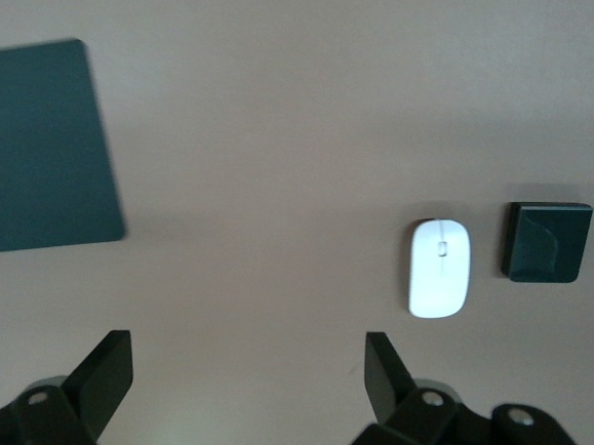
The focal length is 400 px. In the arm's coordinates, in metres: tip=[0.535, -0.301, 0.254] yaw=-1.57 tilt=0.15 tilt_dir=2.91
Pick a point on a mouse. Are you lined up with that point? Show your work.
Mouse: at (439, 278)
Spot straight below the gripper: (271, 204)
Gap right in the image ≈ 0.171 m
Gap up in the image ≈ -0.074 m
Image right, in the arm's axes = (cos(yaw), sin(yaw)) = (cos(-1.57), sin(-1.57)) = (0.001, -1.000)
Image up, in the arm's axes = (-sin(yaw), cos(yaw)) = (1.000, 0.001)
Move = gap right * image right + gap up * image up = 0.171 * (0.001, -1.000) + (-0.074) * (1.000, 0.001) = (-0.074, -0.171) m
Target = tip + move = (0.535, -0.301) + (-0.074, -0.171) = (0.461, -0.472) m
Length of the move = sqrt((-0.074)^2 + (-0.171)^2) = 0.186 m
Lined up (within 0.02 m)? 0.186 >= 0.02, so no
